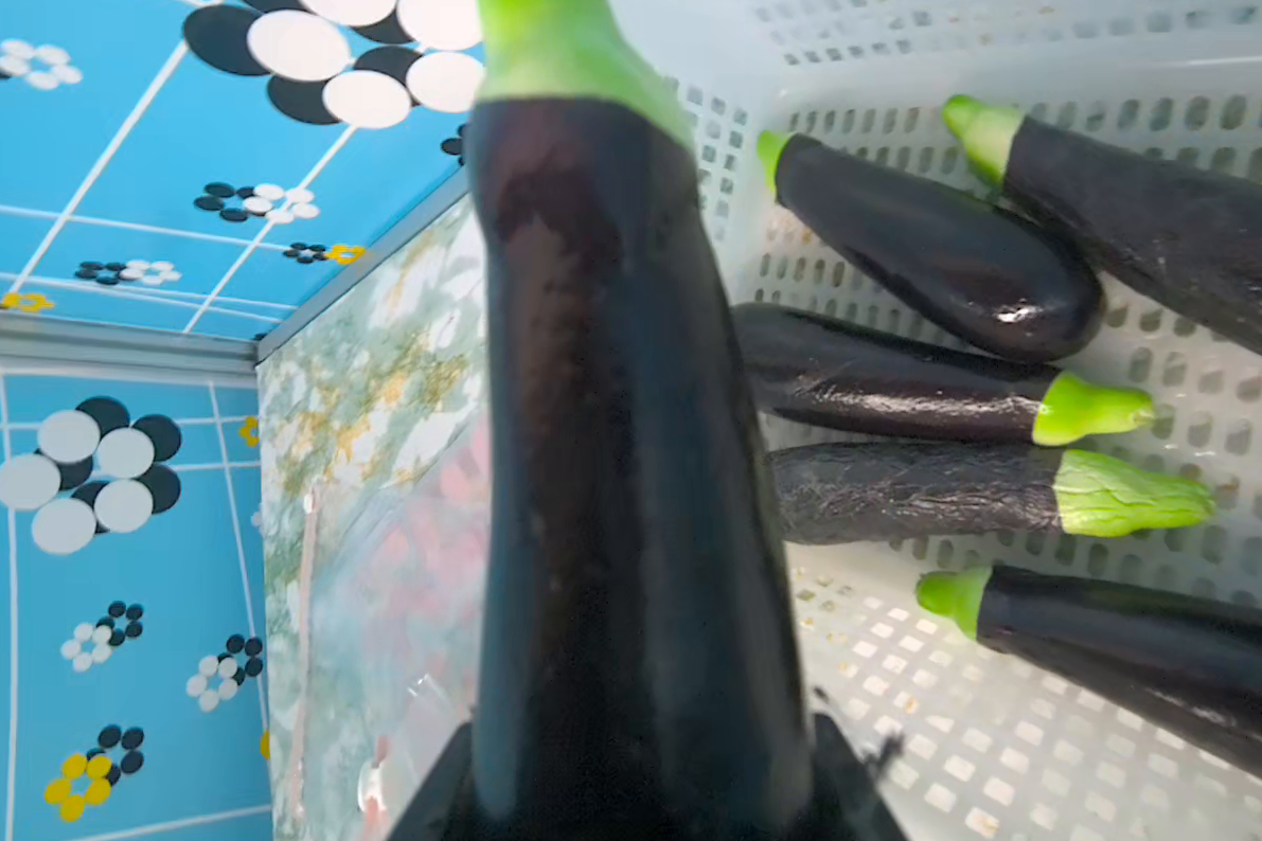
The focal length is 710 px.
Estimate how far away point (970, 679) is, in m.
0.234
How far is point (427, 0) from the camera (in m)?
0.412
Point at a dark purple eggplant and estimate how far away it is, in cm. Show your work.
Position in the image: (1002, 285)
Opposite edges: (764, 164), (1093, 329)
Apparent size = √((1093 - 764)² + (329 - 164)²) = 368 px
Physical size ≈ 13.2 cm
Distance from the camera = focal length · physical size / apparent size = 710 · 13.2 / 368 = 25.5 cm
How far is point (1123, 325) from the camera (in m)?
0.245
